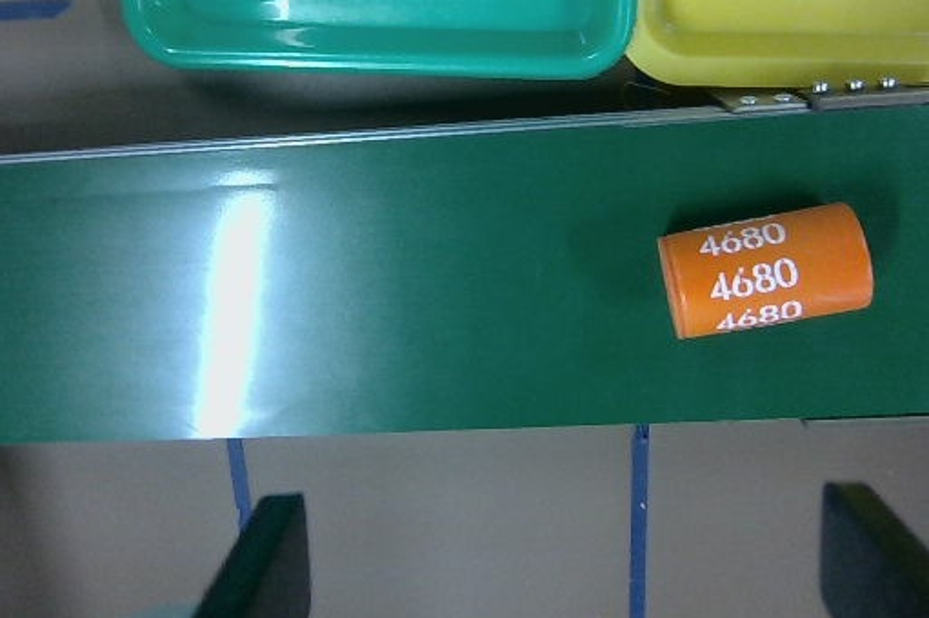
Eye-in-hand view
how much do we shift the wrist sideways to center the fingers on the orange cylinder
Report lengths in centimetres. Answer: 11 cm right
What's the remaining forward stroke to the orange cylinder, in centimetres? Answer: 20 cm
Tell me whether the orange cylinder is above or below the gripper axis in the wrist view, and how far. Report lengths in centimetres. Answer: 1 cm up
